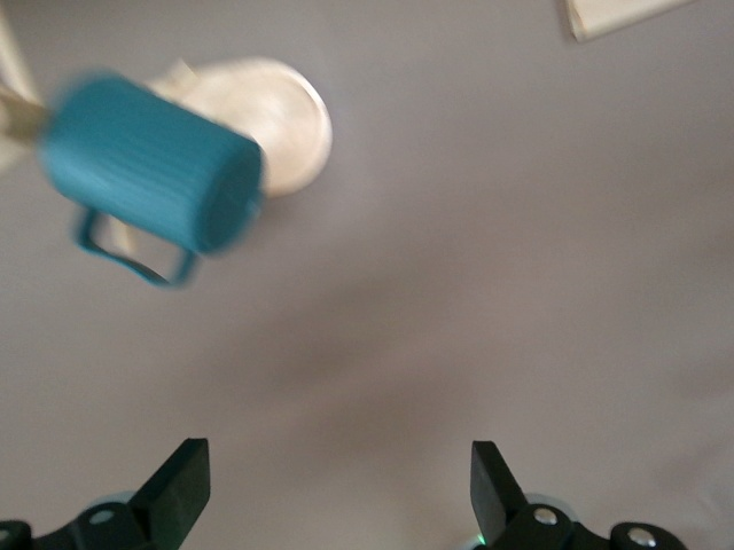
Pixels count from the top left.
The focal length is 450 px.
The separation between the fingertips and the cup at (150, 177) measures 0.17 meters.
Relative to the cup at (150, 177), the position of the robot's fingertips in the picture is lower.
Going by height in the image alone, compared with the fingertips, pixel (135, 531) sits lower.
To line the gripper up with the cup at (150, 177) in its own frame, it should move 0.11 meters left and 0.11 meters up.
